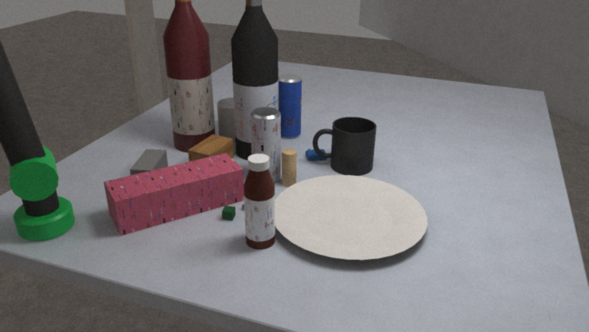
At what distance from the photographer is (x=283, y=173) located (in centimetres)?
91.7

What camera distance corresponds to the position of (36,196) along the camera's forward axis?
2.431 ft

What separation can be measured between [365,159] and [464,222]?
219 mm

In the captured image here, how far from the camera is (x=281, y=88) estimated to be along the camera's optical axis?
1.064m

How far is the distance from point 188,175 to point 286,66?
856 millimetres

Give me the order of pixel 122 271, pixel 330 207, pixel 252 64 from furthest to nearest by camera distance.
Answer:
pixel 252 64, pixel 330 207, pixel 122 271

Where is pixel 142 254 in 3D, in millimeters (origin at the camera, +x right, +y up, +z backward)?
(-222, -130, -744)

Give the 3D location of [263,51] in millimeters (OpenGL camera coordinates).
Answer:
(-55, 208, -919)

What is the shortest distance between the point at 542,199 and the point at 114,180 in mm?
734

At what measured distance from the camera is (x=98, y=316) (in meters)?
1.705

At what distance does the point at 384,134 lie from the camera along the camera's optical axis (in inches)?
44.96

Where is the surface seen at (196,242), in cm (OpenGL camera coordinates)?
(-14.8, -11.6, -77.1)

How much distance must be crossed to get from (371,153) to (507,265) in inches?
12.91

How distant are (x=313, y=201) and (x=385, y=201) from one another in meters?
0.124

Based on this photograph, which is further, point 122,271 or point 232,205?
point 232,205

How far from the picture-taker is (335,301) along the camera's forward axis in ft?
2.170

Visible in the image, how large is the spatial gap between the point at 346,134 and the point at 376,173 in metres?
0.105

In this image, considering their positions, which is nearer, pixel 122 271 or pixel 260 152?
pixel 122 271

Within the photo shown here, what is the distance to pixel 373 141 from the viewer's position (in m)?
0.956

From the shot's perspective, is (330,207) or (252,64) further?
(252,64)

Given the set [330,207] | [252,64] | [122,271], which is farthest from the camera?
[252,64]

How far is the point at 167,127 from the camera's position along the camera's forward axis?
116.3cm

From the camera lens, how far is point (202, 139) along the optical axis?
1.040m
